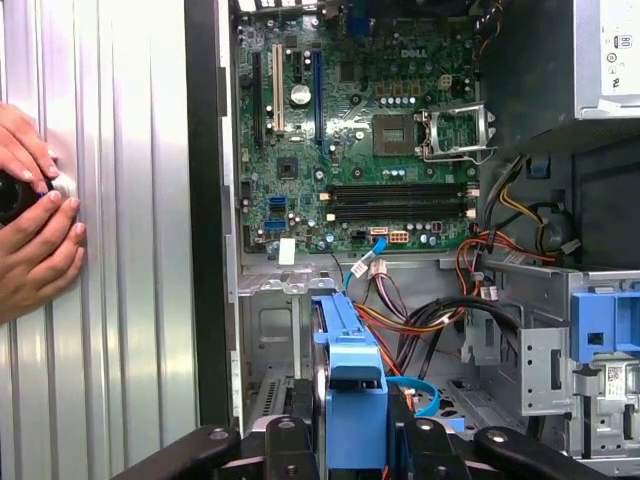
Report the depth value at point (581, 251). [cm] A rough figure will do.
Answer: 41 centimeters, roughly.
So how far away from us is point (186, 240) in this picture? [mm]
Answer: I'd estimate 428 millimeters.
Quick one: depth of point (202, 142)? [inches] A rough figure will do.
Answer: Maybe 10 inches.
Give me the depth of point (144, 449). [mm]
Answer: It's roughly 437 millimeters from the lens.
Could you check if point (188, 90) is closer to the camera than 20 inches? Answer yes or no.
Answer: yes
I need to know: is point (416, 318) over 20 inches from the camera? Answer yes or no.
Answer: no
